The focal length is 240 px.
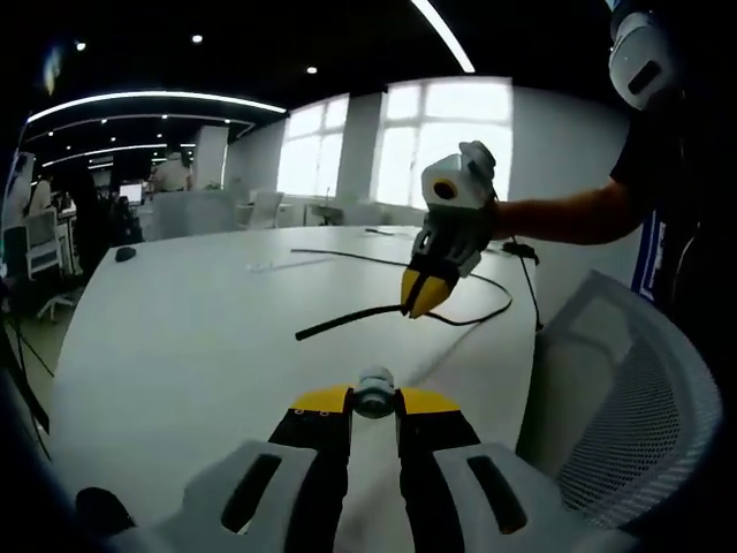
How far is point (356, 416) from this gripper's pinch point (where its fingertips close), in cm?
10.9

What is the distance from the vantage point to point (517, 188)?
6.588 ft

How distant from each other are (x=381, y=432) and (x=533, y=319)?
442 millimetres

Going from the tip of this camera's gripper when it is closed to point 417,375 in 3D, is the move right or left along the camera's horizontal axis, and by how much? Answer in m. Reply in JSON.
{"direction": "right", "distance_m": 0.049}

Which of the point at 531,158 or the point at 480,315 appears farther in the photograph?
the point at 531,158

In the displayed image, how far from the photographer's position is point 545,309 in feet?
6.56

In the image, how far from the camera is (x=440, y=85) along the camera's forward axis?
2.29m

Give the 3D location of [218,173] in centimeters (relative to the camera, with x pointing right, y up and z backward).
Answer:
(-393.5, 266.7, -486.5)

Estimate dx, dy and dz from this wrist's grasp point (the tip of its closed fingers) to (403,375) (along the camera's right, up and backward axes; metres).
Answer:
(0.032, -0.054, -0.151)

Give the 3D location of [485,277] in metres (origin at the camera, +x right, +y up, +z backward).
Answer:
(0.375, 0.004, -0.756)

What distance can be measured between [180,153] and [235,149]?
4.40 meters

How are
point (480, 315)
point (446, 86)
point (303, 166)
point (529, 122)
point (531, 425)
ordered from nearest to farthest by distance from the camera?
point (531, 425) → point (480, 315) → point (529, 122) → point (446, 86) → point (303, 166)

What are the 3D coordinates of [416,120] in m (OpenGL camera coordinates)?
(0.549, 2.010, -2.602)

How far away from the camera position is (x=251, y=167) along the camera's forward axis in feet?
16.35

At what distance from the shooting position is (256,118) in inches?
169.25

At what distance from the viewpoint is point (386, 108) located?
2833 millimetres

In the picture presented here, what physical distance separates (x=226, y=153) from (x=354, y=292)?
687.9 cm

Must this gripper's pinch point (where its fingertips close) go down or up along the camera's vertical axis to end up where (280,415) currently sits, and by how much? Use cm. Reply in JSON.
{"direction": "down", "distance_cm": 6.4}

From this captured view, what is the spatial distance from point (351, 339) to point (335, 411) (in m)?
0.24

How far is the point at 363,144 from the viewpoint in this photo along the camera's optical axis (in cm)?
310.9

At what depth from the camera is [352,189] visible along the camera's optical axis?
3.36m

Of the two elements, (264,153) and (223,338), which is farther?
(264,153)

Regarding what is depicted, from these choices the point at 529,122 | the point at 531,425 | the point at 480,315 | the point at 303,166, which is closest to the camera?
the point at 531,425

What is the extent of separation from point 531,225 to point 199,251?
84.5 centimetres

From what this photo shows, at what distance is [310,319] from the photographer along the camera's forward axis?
0.36m

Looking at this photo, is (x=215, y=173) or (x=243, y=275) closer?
(x=243, y=275)

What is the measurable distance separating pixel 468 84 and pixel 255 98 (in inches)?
160.15
